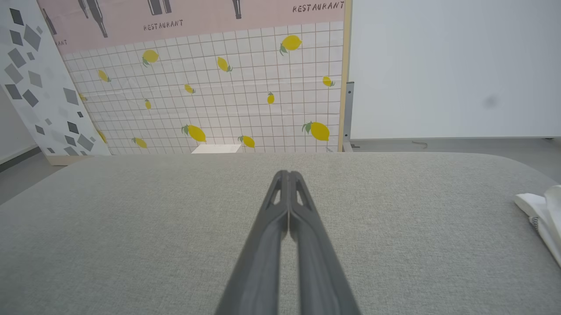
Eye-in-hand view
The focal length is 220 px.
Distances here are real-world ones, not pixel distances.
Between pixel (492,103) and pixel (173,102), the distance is 144 centimeters.
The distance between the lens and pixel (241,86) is 91 centimeters.
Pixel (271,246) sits 7 centimeters from the camera.
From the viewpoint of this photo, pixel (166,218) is 32 centimeters away.
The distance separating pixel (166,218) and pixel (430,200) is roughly 38 centimeters.
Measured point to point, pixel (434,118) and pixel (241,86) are 90 centimeters apart.
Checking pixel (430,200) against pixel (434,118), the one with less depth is pixel (430,200).
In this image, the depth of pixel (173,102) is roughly 100 centimeters.
